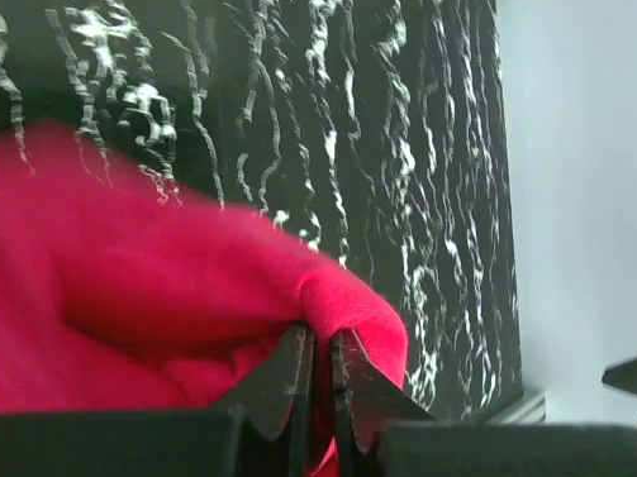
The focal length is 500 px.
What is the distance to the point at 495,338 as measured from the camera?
28.35 inches

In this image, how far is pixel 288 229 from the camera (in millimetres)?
460

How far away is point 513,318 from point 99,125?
64.8cm

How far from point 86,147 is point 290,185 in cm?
18.1

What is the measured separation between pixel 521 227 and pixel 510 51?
0.933 ft

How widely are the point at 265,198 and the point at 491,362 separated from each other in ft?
1.498

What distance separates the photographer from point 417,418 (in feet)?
0.248

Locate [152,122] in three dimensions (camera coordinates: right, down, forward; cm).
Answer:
(-12.4, -8.7, 37.7)

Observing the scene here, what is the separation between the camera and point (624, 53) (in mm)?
699

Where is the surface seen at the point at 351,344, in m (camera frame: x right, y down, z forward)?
(0.008, 0.026, 0.119)

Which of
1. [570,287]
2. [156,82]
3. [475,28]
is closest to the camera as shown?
[156,82]

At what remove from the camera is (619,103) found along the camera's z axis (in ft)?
2.324

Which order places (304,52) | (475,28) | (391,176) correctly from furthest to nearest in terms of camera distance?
(475,28), (391,176), (304,52)

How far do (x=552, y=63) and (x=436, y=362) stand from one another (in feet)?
1.664

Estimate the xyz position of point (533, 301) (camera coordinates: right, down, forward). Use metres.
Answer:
(0.361, 0.106, 0.813)

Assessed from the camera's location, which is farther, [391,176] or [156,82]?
[391,176]

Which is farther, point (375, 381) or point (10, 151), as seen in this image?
point (10, 151)

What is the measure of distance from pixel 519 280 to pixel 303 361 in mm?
752

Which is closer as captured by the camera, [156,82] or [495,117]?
[156,82]

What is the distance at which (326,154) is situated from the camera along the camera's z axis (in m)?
0.499

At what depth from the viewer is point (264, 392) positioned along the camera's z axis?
0.285 feet

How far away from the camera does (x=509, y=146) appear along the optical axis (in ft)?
2.712

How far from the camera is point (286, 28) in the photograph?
18.56 inches
